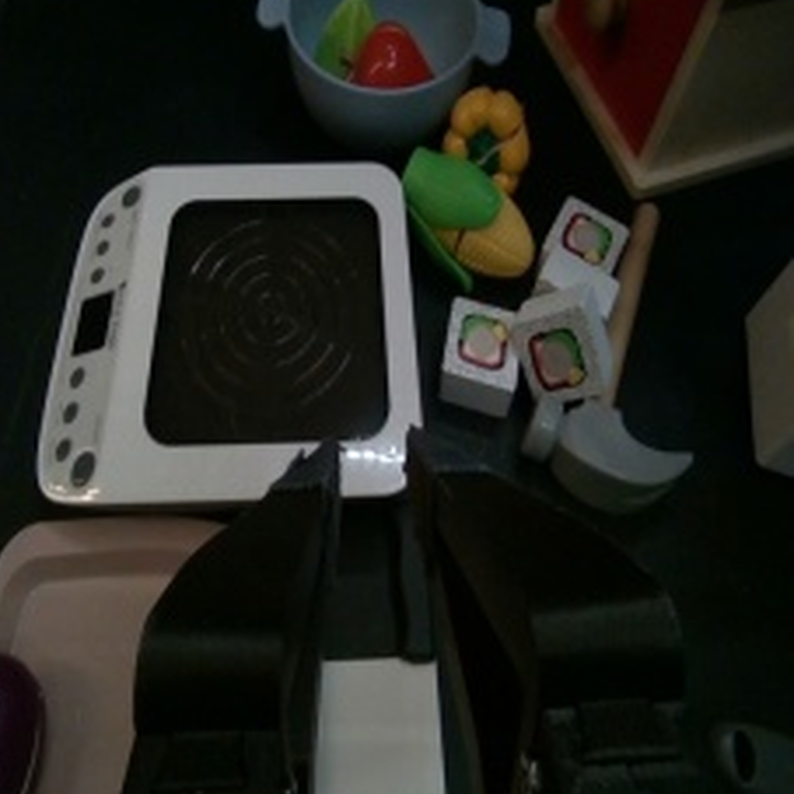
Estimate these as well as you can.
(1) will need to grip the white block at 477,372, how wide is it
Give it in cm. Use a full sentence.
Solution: Measured across, the white block at 477,372 comes to 3.5 cm.
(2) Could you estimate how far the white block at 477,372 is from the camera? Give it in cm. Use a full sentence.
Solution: The distance from the camera to the white block at 477,372 is 26.7 cm.
